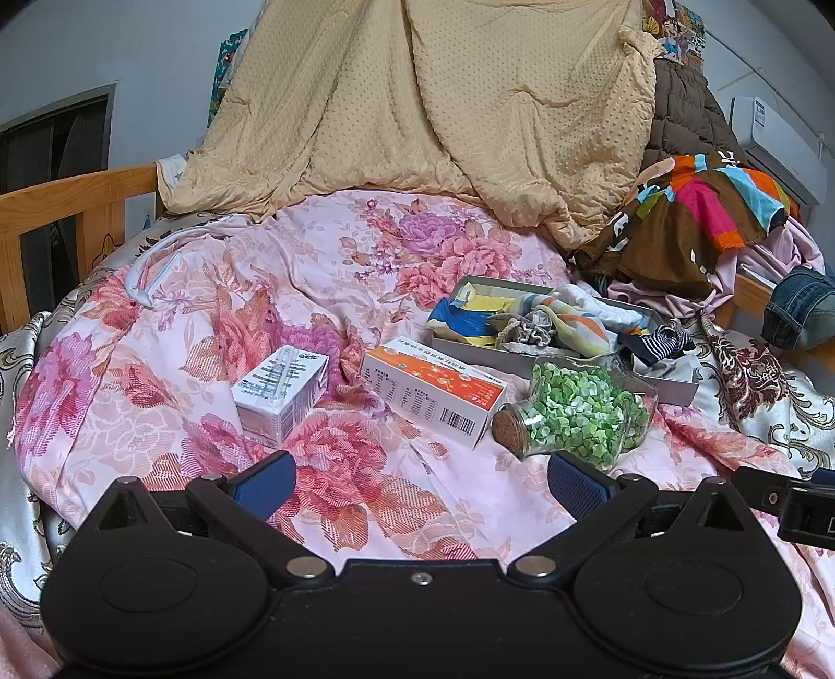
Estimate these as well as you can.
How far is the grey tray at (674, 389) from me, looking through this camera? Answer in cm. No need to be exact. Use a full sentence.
The grey tray at (674, 389) lies at roughly 41 centimetres from the camera.

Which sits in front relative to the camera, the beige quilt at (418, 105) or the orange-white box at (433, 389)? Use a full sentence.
Out of the beige quilt at (418, 105) and the orange-white box at (433, 389), closest to the camera is the orange-white box.

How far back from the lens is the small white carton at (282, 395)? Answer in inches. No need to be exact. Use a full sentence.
The distance from the camera to the small white carton at (282, 395) is 11 inches.

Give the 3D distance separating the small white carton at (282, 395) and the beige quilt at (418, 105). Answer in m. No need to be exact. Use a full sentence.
The distance from the small white carton at (282, 395) to the beige quilt at (418, 105) is 0.89 metres.

